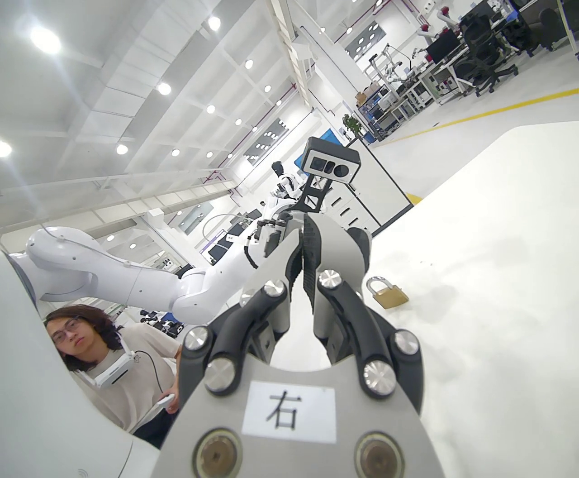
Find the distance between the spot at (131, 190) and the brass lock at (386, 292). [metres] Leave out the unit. 5.598
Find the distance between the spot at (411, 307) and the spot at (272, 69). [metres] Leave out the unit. 5.950
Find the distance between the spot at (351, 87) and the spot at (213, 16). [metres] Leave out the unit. 3.206
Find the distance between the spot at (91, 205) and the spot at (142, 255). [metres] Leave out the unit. 1.932
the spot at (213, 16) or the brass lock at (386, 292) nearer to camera brass lock at (386, 292)
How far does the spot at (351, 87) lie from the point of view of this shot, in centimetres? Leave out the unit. 475.2
